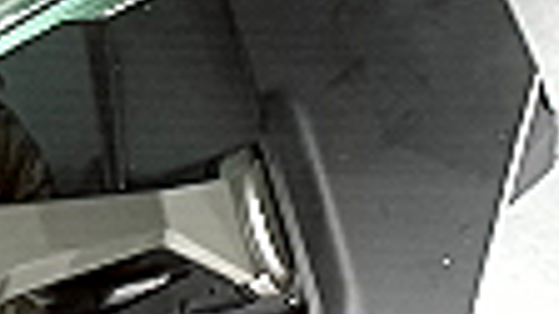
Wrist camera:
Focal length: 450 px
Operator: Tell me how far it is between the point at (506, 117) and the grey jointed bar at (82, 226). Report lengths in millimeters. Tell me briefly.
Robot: 330 millimetres or so.
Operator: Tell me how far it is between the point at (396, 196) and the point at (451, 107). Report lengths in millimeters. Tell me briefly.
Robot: 88 millimetres or so.
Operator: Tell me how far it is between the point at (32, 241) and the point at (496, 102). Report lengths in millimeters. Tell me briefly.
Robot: 352 millimetres or so.
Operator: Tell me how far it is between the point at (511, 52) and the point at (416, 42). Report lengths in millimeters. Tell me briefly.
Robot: 74 millimetres or so.
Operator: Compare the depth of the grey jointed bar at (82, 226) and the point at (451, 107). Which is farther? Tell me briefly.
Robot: The more distant is the point at (451, 107).
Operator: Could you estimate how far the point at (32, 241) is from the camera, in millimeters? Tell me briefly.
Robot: That's 161 millimetres.
